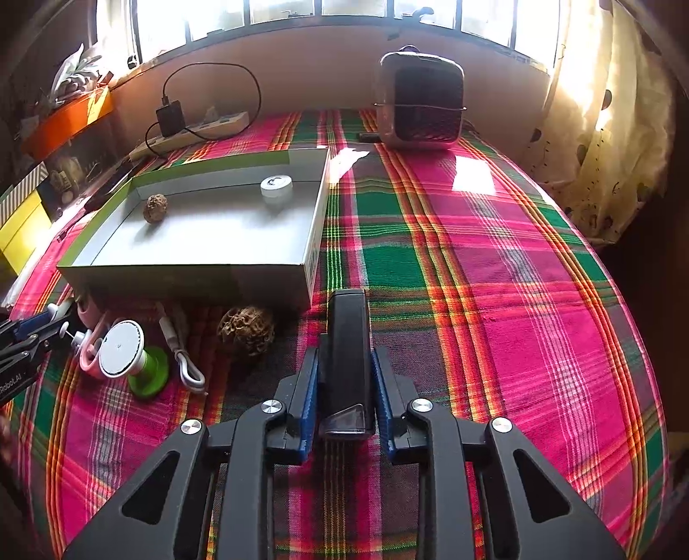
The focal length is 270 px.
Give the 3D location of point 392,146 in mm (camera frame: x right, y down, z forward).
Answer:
(64, -181, 297)

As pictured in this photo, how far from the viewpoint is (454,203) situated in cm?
22.1

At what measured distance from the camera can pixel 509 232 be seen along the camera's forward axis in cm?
19.6

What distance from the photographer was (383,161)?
0.901ft

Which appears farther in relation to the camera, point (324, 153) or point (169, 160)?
point (169, 160)

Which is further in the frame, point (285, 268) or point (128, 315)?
point (128, 315)

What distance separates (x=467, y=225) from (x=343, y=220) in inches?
4.05

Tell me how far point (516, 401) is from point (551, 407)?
27 millimetres

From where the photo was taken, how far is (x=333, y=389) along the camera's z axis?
9.4cm

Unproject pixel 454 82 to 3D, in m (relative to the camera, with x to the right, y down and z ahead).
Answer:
(0.135, -0.249, 0.226)

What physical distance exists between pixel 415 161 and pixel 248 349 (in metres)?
0.273

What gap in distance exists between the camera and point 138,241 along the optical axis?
19.4cm

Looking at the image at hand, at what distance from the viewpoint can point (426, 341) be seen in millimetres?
134

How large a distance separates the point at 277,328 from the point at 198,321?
52 millimetres

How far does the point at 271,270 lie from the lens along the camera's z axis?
122 mm

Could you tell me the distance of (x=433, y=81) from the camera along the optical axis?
22.5 centimetres

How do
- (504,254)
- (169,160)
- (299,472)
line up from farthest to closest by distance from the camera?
1. (169,160)
2. (504,254)
3. (299,472)

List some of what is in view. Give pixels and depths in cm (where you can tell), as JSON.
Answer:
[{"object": "white cable", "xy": [185, 362]}, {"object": "green stem", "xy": [129, 353], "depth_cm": 9.4}, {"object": "heater", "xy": [420, 99], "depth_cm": 24.1}]
